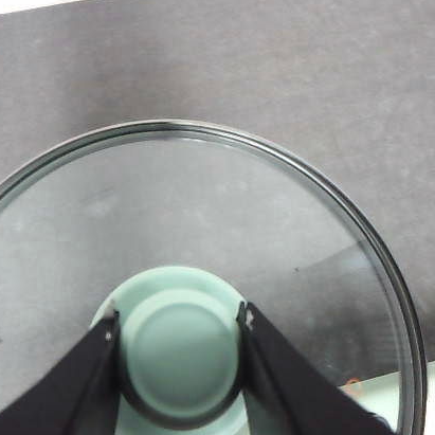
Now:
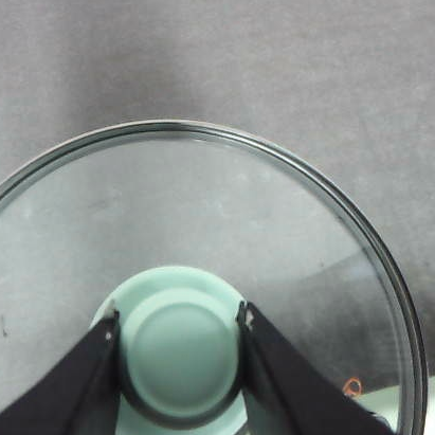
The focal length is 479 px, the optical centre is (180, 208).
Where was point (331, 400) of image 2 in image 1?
on the gripper
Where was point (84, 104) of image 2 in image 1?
[71, 123]
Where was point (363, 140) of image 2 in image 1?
[333, 151]
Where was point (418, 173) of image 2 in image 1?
[386, 180]
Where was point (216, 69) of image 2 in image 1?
[195, 87]
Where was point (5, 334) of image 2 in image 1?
[0, 341]
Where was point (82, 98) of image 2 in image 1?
[69, 118]
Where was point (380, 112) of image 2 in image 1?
[349, 125]
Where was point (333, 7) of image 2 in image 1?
[304, 28]
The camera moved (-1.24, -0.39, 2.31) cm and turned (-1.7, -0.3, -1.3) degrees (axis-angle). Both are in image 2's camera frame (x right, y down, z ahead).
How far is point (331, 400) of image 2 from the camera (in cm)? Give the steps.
In image 1: it moves with the camera, so can't triangulate
Estimated depth ≈ 7.9 cm
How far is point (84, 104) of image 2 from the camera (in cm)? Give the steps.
In image 1: (71, 123)
Lens distortion: small
With the camera's turn undone = (71, 123) rotated by (1.7, 0.3, 1.3) degrees = (75, 106)
Shift in x = 75 − 84 = -9 px, too small to triangulate
Estimated depth ≈ 38.5 cm
